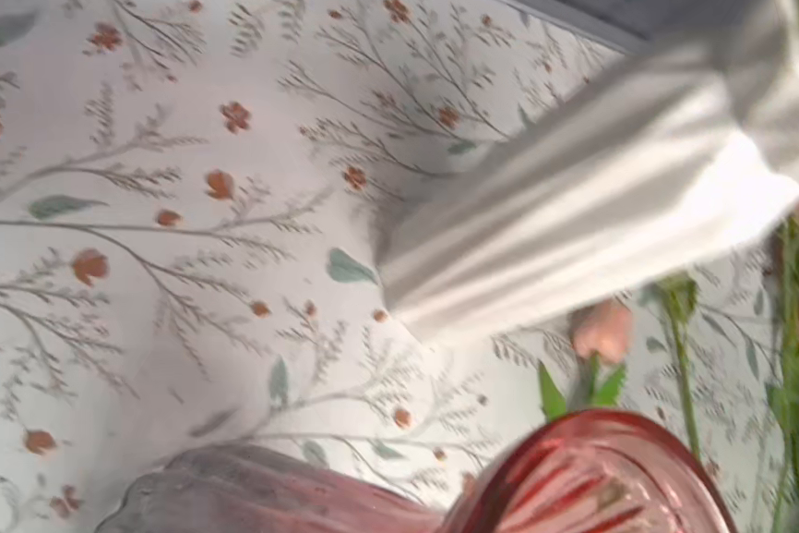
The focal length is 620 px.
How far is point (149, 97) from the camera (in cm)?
32.0
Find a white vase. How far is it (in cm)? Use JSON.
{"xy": [667, 165], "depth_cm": 20.6}
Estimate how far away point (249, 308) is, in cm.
32.1
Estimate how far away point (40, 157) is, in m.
0.29
